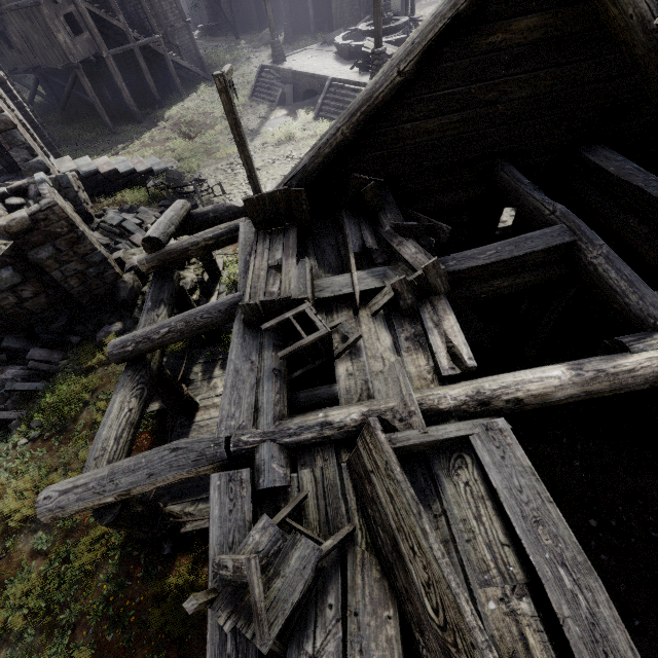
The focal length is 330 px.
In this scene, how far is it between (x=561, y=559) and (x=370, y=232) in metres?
4.55

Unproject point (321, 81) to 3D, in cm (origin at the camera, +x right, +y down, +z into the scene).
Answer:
(-45, -1430, 1903)

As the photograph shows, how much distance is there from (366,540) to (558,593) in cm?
137

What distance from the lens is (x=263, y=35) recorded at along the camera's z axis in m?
33.8

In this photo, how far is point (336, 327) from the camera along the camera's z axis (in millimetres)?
4422

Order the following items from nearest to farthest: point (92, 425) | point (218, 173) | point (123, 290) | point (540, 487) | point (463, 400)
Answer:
1. point (540, 487)
2. point (463, 400)
3. point (92, 425)
4. point (123, 290)
5. point (218, 173)

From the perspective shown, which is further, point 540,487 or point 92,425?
point 92,425

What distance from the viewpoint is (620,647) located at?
6.88 ft

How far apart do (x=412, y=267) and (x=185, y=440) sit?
3657 mm

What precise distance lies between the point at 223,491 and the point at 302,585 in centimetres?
120

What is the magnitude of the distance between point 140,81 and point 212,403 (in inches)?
1200

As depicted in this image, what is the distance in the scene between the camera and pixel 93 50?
21141 mm

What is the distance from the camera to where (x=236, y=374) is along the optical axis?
12.8 feet

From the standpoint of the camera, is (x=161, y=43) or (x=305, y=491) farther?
(x=161, y=43)

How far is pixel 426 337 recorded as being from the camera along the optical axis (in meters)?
4.00

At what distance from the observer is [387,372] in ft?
12.5

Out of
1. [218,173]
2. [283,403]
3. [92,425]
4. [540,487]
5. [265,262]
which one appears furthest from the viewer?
[218,173]

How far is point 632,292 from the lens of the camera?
380 cm

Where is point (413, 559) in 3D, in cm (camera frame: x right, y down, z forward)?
(58, 157, 223)

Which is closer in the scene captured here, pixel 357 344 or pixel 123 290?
pixel 357 344

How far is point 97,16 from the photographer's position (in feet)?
70.6

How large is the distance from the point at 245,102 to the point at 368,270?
24.4 meters

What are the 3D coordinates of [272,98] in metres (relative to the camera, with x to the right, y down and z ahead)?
(-3.75, -15.45, 22.02)
